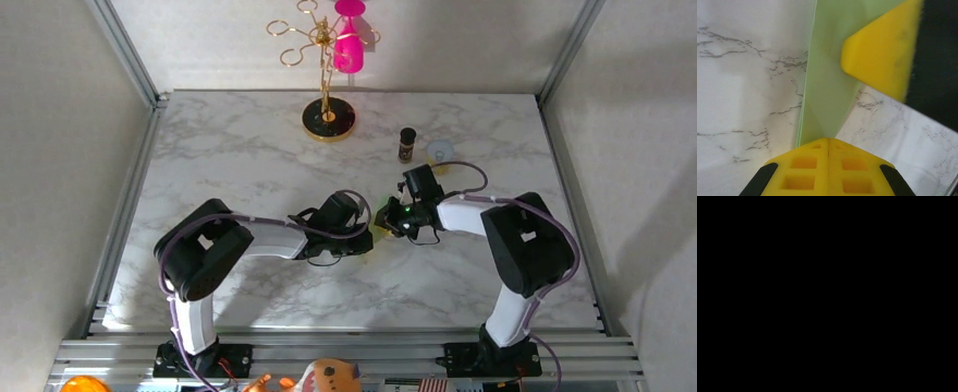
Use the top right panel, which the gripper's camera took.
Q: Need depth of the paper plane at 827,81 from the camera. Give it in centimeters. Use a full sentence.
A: From where the picture was taken, the paper plane at 827,81 is about 8.8cm away.
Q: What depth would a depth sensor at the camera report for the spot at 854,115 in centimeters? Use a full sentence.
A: The estimated depth of the spot at 854,115 from the camera is 10.7cm.
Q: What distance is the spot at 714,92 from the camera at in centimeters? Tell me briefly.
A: From the lens, the spot at 714,92 is about 5.9cm away.
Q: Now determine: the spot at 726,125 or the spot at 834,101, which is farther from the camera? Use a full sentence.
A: Between the spot at 726,125 and the spot at 834,101, the object deeper in the scene is the spot at 834,101.
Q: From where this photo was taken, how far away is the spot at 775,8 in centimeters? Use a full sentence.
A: The distance between the lens and the spot at 775,8 is 6.8cm.
